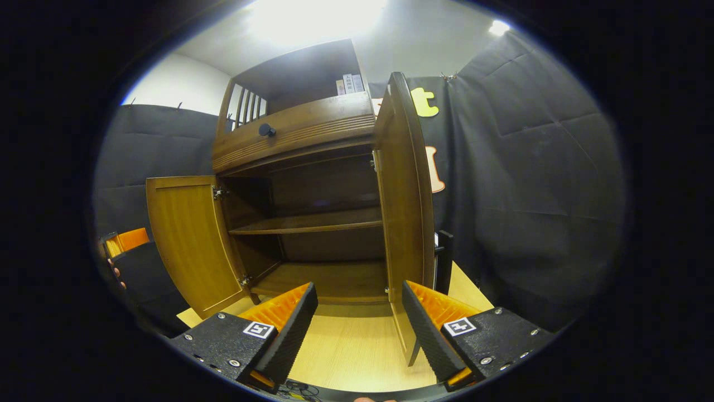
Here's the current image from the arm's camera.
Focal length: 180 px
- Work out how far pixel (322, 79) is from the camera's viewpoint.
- Somewhere near 61.0 cm.
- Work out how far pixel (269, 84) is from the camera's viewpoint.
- Somewhere near 57.0 cm.
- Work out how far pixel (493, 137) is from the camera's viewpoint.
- Somewhere near 58.4 cm.
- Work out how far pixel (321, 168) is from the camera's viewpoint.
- Somewhere near 76.6 cm.
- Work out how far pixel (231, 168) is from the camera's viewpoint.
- Somewhere near 43.9 cm.
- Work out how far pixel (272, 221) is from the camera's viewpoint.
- Somewhere near 63.6 cm.
